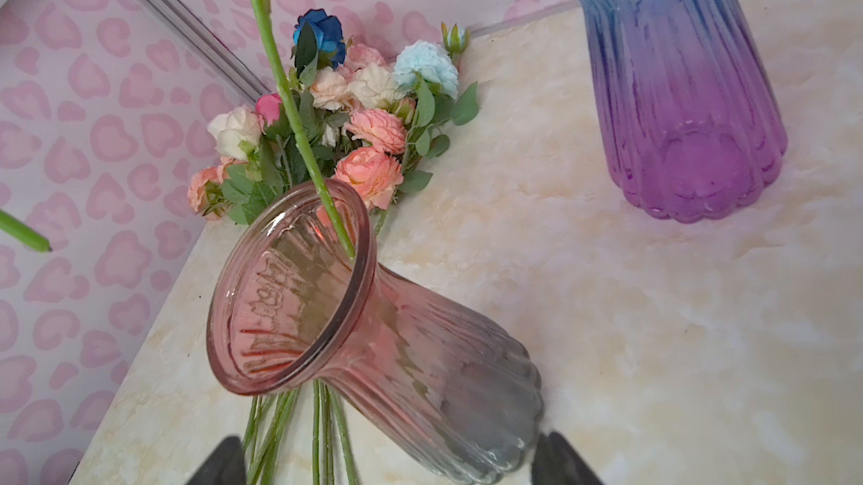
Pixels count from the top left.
Suppose we store range-from-camera for the peach-pink rose located at <370, 171> and the pink vase located at <287, 316>. Which gets the maximum of the two ranges, the peach-pink rose located at <370, 171> or the pink vase located at <287, 316>?
the peach-pink rose

If a flash went off at the camera, which object would its light reach first, the peach-pink rose located at <370, 171> or the pink vase located at <287, 316>?
the pink vase

